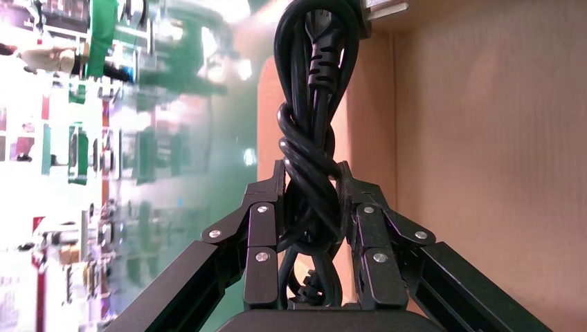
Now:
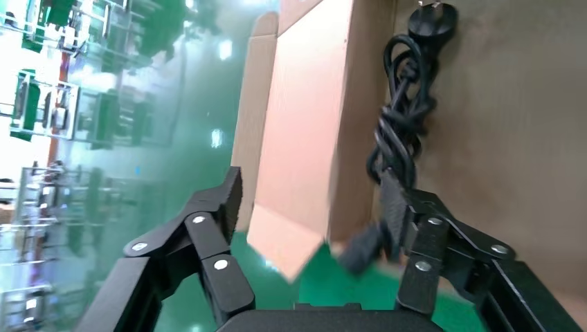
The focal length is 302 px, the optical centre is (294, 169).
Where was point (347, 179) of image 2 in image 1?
hidden
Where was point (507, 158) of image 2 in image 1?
[563, 185]
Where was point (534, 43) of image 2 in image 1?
[572, 48]
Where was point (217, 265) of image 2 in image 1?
on the gripper
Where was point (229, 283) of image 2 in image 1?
on the gripper
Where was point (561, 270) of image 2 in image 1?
out of view
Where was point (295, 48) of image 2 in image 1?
hidden
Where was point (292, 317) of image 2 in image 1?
on the gripper
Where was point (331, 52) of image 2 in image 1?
hidden
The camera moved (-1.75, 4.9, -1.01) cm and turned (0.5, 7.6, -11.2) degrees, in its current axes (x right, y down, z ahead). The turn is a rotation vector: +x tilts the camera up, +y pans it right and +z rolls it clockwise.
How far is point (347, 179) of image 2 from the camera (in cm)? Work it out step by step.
Match in image 1: hidden, so can't triangulate
Estimated depth ≈ 27.6 cm
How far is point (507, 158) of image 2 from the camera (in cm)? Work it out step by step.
Match in image 1: (563, 185)
Lens distortion: small
With the camera's turn undone = (563, 185) rotated by (-0.5, -7.6, 11.2) degrees = (491, 229)
Shift in y = 229 - 158 = 71 px
Pixels from centre = 229 - 169 = 60 px
Depth = (focal length × move down - pixels from centre × move ahead) / shift = (302 × 4.9 - 60 × (-1.01)) / 71 = (1479.8 - (-60.6)) / 71 = 1540.4 / 71 = 21.7 cm
